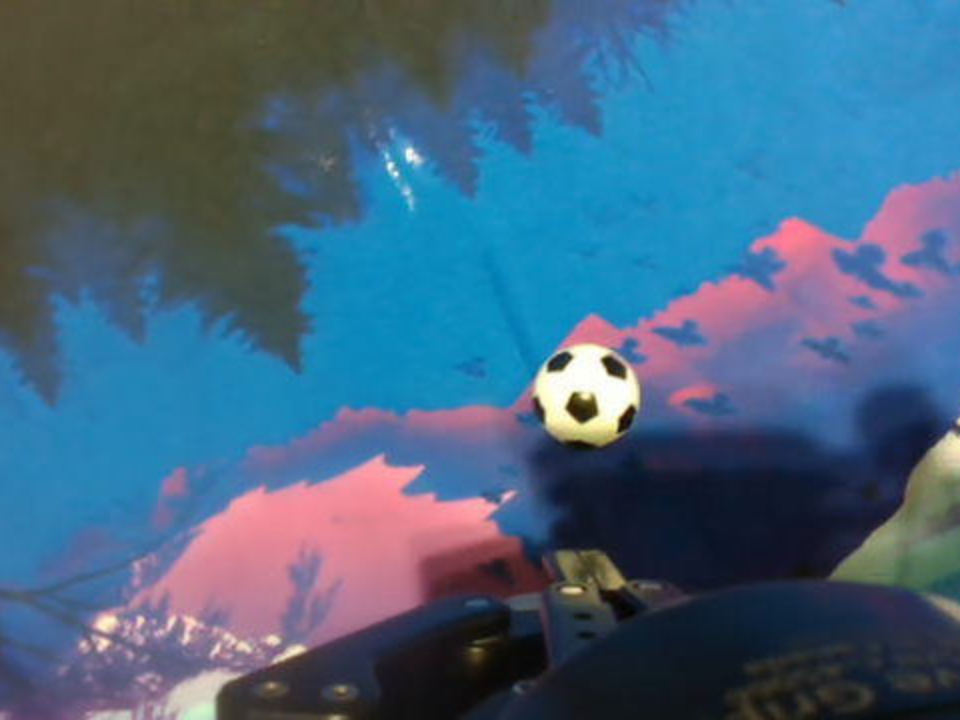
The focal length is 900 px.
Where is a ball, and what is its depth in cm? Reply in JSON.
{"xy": [585, 383], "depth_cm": 29.1}
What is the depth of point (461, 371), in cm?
32.4
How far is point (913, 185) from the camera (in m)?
0.314
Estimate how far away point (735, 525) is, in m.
0.326
